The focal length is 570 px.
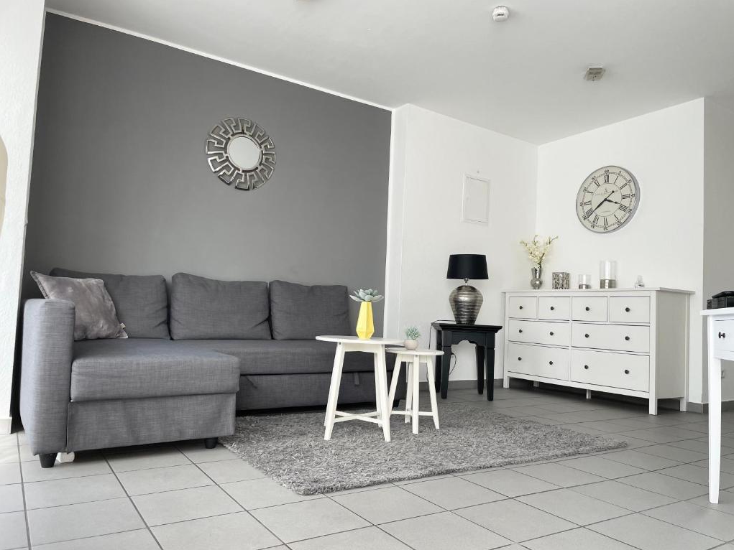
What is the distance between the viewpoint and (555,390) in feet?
17.8

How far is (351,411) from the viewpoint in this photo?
12.9ft

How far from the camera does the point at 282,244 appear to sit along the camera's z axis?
14.9ft

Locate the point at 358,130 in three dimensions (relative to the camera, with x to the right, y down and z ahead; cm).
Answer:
(-8, -126, 501)

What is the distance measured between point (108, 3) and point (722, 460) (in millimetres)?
4388

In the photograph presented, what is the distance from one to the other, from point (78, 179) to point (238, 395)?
1766mm

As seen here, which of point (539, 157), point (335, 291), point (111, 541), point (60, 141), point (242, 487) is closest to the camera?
point (111, 541)

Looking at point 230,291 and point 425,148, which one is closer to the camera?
point 230,291

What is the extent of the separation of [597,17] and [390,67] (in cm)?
148

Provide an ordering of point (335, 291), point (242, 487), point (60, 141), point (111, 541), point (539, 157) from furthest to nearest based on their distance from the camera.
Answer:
point (539, 157), point (335, 291), point (60, 141), point (242, 487), point (111, 541)

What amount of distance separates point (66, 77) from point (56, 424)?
2.42 meters

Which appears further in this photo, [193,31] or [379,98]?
[379,98]

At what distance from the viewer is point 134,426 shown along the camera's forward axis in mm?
2516

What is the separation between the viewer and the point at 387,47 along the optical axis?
402 centimetres

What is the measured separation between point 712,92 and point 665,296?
65.9 inches

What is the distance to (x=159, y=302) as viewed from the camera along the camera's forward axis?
3.76 metres

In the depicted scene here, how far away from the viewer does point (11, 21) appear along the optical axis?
303 centimetres

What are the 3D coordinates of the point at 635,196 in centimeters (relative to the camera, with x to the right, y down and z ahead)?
(237, -69, 506)

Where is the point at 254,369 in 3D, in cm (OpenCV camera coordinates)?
(-68, 57, 347)

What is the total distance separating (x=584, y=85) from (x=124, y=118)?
3.45m

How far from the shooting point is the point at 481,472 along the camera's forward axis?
8.37ft

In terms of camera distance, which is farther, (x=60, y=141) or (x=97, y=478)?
(x=60, y=141)

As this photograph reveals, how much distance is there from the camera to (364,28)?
3.76 meters
